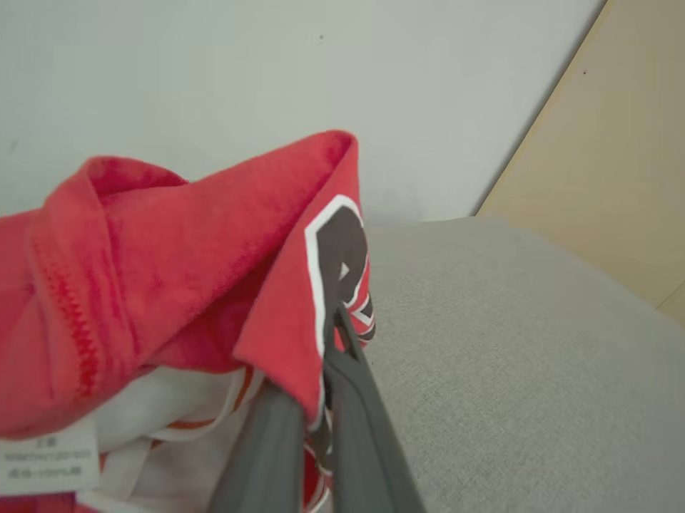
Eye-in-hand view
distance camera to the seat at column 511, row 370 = 290 mm.
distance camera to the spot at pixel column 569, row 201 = 809 mm.
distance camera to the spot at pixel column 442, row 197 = 909 mm.
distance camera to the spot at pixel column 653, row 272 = 713 mm.
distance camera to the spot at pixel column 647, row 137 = 696 mm.
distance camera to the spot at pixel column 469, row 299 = 368 mm.
